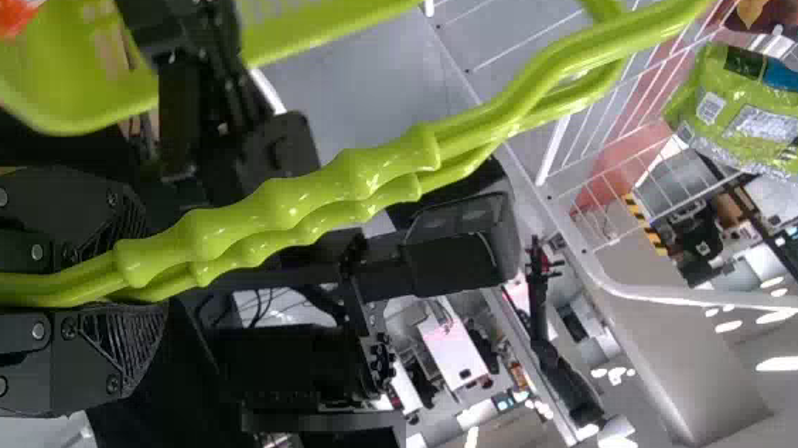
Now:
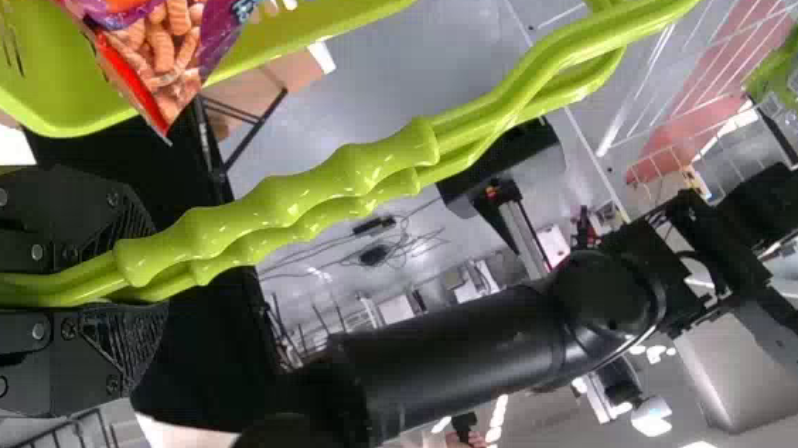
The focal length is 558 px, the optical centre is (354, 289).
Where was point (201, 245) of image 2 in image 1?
moved
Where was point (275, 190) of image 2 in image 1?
moved
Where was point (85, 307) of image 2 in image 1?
on the gripper
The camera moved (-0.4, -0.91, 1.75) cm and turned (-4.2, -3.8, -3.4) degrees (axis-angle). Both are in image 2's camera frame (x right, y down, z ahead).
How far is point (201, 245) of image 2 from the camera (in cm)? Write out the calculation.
Match in image 1: it moved, so can't triangulate
Depth by eye ~ 17.0 cm
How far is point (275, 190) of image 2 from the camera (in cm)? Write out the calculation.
Match in image 1: it moved, so can't triangulate
Depth by eye ~ 17.2 cm
